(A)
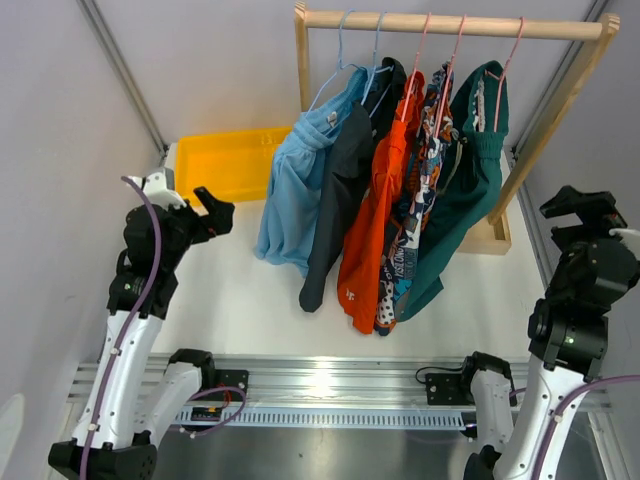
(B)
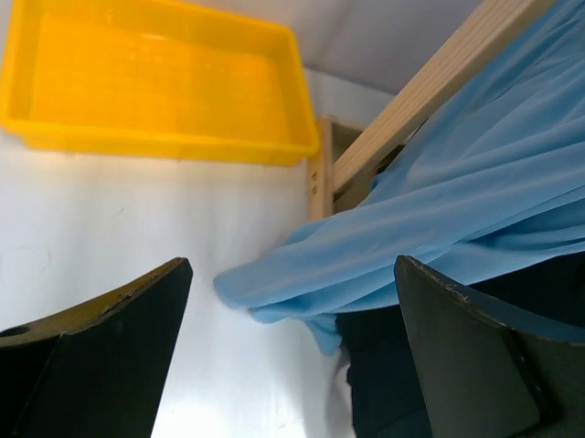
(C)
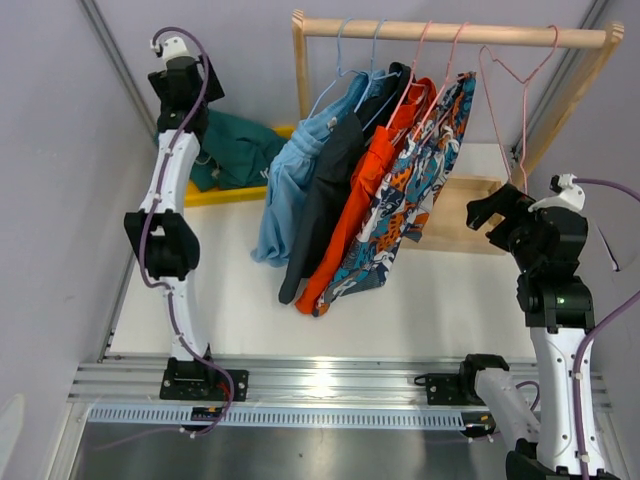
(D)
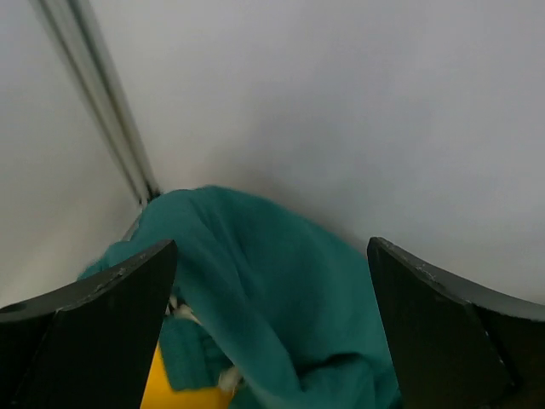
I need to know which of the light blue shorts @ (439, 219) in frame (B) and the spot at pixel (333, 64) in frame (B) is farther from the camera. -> Of the light blue shorts @ (439, 219) in frame (B) and the spot at pixel (333, 64) in frame (B), the one sitting further away is the spot at pixel (333, 64) in frame (B).
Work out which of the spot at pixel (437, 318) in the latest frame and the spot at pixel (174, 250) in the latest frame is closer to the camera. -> Comparing how far the spot at pixel (437, 318) in the latest frame and the spot at pixel (174, 250) in the latest frame are from the camera, the nearer is the spot at pixel (437, 318) in the latest frame.
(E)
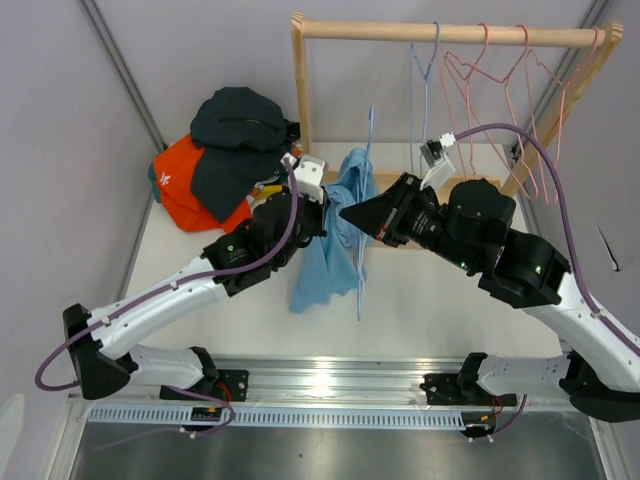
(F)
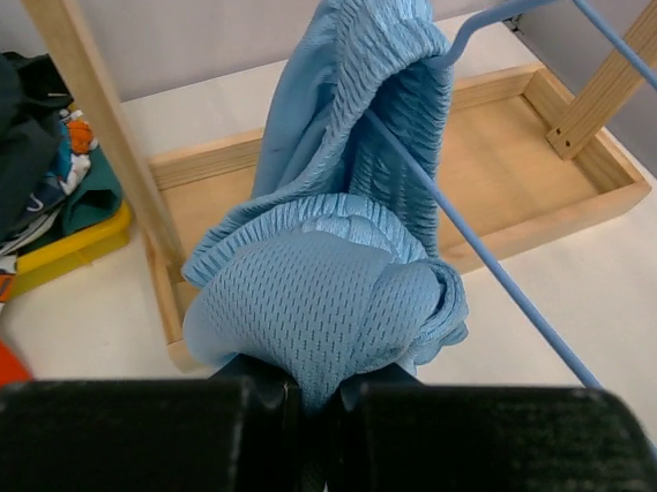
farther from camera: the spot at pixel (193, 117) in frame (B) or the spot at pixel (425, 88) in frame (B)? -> Between the spot at pixel (193, 117) in frame (B) and the spot at pixel (425, 88) in frame (B), the object deeper in the scene is the spot at pixel (193, 117) in frame (B).
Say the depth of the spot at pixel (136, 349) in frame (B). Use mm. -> The camera depth at the spot at pixel (136, 349) in frame (B) is 99 millimetres.
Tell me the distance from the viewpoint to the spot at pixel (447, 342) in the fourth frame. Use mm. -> The range from the camera to the spot at pixel (447, 342) in the fourth frame is 81 millimetres.
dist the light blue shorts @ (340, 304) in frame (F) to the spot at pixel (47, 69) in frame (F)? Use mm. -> The spot at pixel (47, 69) in frame (F) lies at a distance from the light blue shorts @ (340, 304) in frame (F) of about 519 millimetres.
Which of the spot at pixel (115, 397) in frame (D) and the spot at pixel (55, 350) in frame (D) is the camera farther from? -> Comparing the spot at pixel (115, 397) in frame (D) with the spot at pixel (55, 350) in frame (D), the object at greater depth is the spot at pixel (115, 397) in frame (D).
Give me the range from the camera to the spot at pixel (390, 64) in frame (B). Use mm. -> The spot at pixel (390, 64) in frame (B) appears at a camera distance of 663 millimetres.
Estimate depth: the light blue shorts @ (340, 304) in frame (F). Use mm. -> The image puts the light blue shorts @ (340, 304) in frame (F) at a depth of 93 millimetres.
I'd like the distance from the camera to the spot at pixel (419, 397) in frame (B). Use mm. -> The spot at pixel (419, 397) in frame (B) sits 337 millimetres from the camera.
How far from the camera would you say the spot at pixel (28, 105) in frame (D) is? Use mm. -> The distance from the camera to the spot at pixel (28, 105) in frame (D) is 303 millimetres.
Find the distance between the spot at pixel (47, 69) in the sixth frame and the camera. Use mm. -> From where the picture was taken, the spot at pixel (47, 69) in the sixth frame is about 467 millimetres away.
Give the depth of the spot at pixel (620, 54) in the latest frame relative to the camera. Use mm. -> The distance between the camera and the spot at pixel (620, 54) in the latest frame comes out to 492 millimetres.
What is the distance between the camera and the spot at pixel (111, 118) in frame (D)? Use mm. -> The image puts the spot at pixel (111, 118) in frame (D) at a depth of 385 millimetres.
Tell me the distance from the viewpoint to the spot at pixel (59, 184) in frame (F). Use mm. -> The spot at pixel (59, 184) in frame (F) appears at a camera distance of 407 millimetres.
